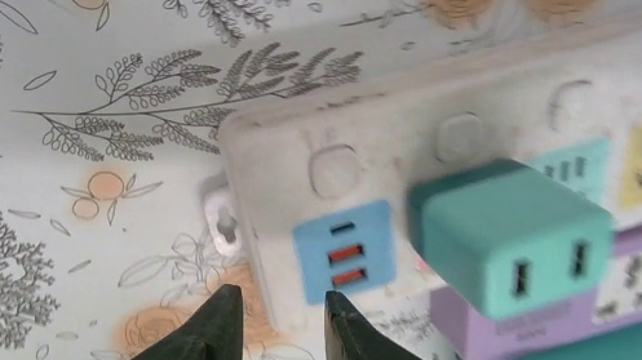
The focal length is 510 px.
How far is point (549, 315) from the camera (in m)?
0.21
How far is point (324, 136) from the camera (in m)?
0.15
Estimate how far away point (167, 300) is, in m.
0.20
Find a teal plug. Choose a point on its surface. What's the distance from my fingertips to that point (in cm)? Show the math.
Where the fingertips would meet: pixel (282, 298), depth: about 14.9 cm
Teal plug: pixel (513, 240), depth: about 12.8 cm
Forward = object depth - fingertip depth = 12.8 - 14.9 = -2.1 cm
Right of the fingertips: about 5.9 cm
Down from the fingertips: about -1.7 cm
Distance = sqrt(forward^2 + right^2 + down^2) = sqrt((-2.1)^2 + 5.9^2 + (-1.7)^2) = 6.5 cm
